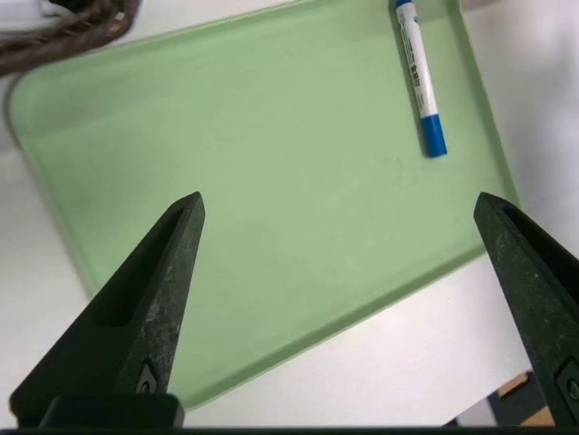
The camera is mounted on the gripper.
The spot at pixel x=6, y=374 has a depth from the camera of 0.28 metres.
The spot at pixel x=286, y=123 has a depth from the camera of 0.33 metres.
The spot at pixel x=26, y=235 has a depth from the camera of 0.28 metres.
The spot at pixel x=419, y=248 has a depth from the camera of 0.36 metres.
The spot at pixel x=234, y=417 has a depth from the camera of 0.32 metres.
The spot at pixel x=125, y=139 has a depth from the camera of 0.29 metres.
